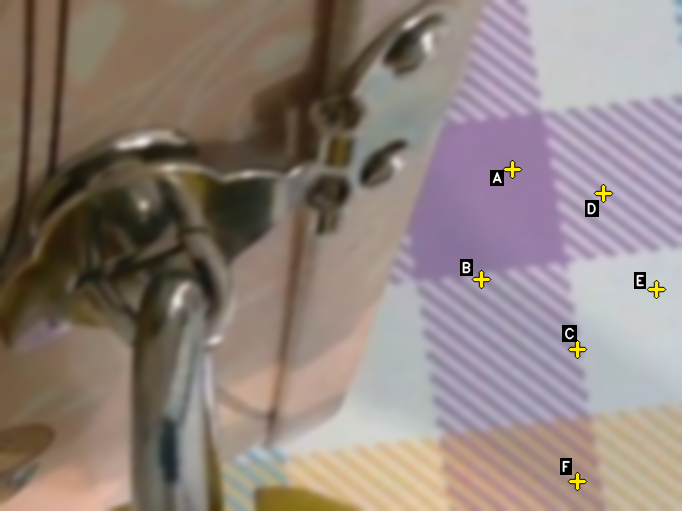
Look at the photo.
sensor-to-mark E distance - 57.7 cm
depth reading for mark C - 56.9 cm
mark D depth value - 57.4 cm
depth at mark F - 56.7 cm
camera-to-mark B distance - 56.2 cm
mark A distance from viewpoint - 56.7 cm
